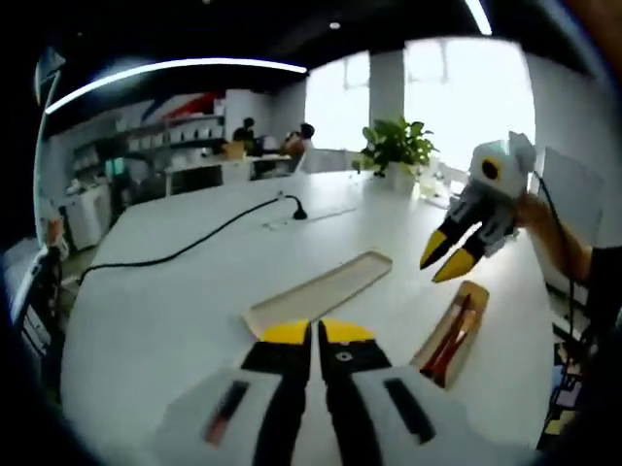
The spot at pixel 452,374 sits 12.5cm from the camera.
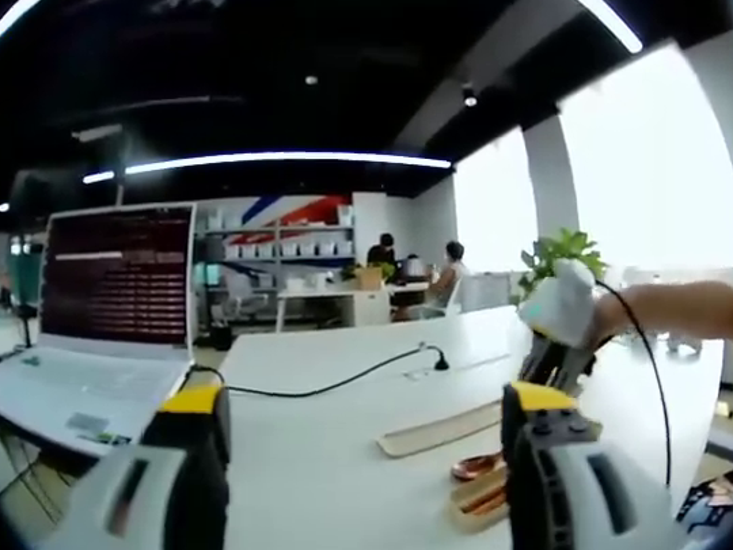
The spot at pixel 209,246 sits 331.4cm from the camera.
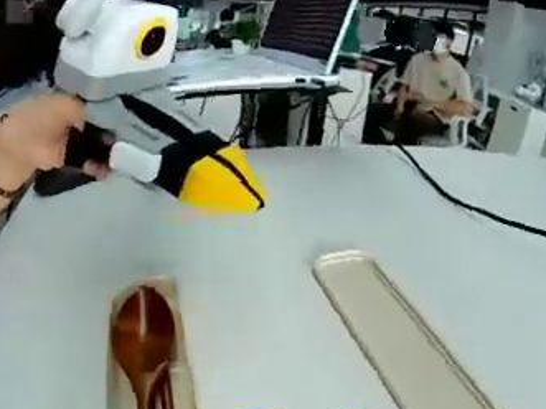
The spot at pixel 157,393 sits 16.1cm from the camera.
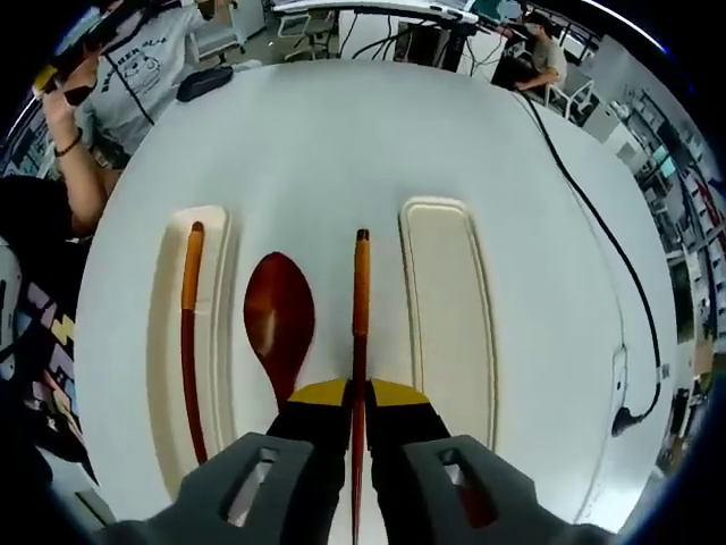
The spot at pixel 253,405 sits 11.0cm from the camera.
